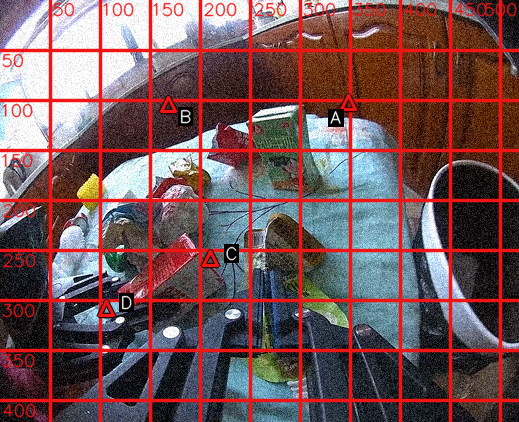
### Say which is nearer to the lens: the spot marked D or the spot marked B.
the spot marked D

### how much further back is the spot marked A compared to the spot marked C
52.0 centimeters

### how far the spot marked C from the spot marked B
144.5 centimeters

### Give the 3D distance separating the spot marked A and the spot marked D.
100.8 centimeters

